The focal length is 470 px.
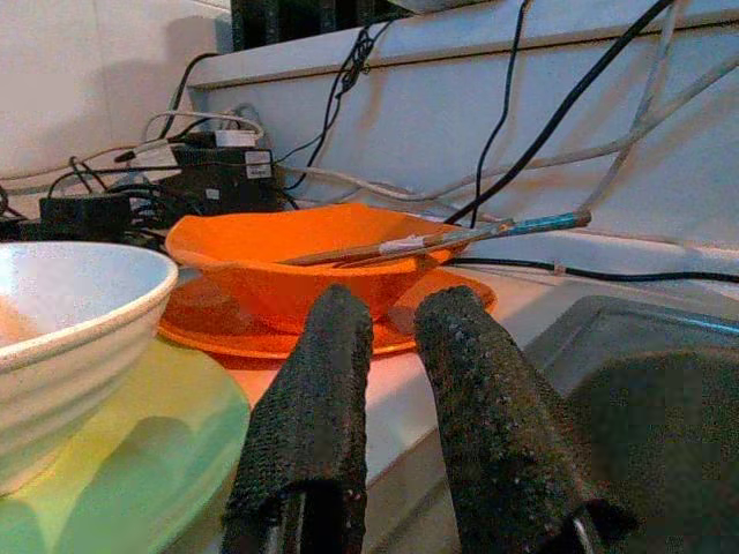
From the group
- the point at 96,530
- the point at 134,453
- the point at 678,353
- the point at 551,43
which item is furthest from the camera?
the point at 551,43

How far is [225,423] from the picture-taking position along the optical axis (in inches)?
7.19

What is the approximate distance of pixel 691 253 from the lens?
36.5 centimetres

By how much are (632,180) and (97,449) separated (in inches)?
15.92

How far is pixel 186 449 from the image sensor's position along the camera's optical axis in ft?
0.548

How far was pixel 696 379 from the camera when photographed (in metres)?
0.283

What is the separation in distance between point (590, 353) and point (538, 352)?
0.111 ft

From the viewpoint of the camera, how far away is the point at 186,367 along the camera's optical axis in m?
0.226

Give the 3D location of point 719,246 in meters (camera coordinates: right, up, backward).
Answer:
(0.273, 0.020, -0.356)

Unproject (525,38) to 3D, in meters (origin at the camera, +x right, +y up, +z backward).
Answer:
(0.136, 0.202, -0.398)

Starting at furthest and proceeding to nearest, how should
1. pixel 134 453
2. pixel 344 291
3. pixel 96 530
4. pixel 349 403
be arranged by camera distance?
pixel 134 453, pixel 96 530, pixel 344 291, pixel 349 403

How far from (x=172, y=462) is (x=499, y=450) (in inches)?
5.42

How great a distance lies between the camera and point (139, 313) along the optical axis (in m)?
0.155

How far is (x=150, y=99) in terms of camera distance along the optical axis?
0.717 metres

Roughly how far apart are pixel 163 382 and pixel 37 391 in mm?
88

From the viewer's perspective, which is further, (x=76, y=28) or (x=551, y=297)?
(x=76, y=28)

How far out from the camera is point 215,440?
17.1 centimetres

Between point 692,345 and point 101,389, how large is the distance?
0.325 metres

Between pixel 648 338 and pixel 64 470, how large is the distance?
1.058 feet

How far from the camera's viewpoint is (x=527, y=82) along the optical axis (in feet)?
1.352

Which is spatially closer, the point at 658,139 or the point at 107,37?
the point at 658,139

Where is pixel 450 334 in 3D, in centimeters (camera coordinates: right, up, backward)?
(1.5, -1.1, -8.4)

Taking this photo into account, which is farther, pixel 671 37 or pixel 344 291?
pixel 671 37
